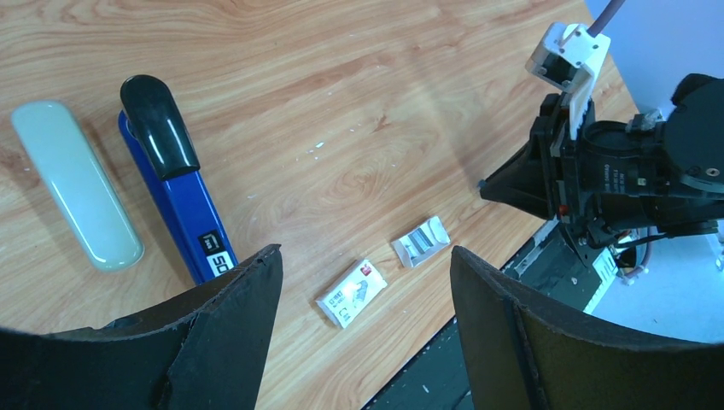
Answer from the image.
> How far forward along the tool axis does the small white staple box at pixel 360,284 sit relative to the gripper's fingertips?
6.5 cm.
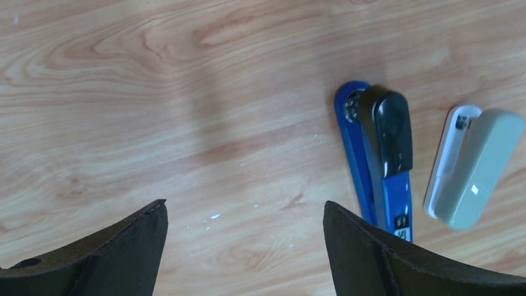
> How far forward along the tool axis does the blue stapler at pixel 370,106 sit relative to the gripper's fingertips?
8.7 cm.
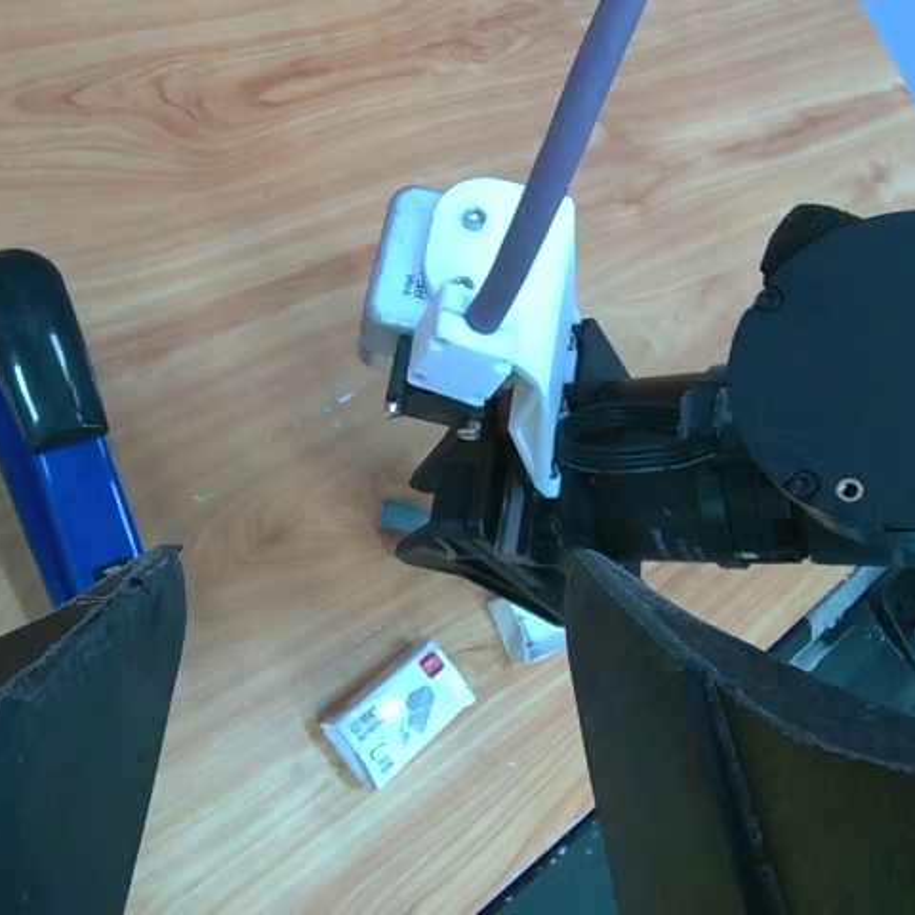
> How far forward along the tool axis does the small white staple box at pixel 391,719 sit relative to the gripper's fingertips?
4.2 cm.
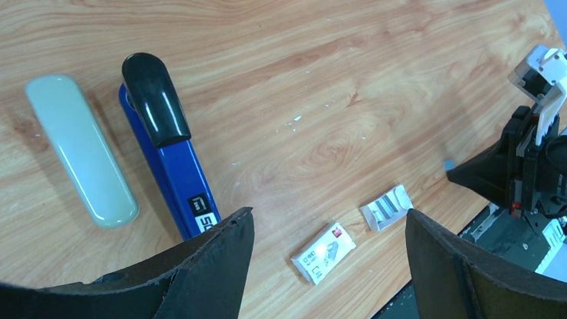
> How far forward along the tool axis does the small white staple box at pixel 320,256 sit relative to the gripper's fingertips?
5.2 cm.
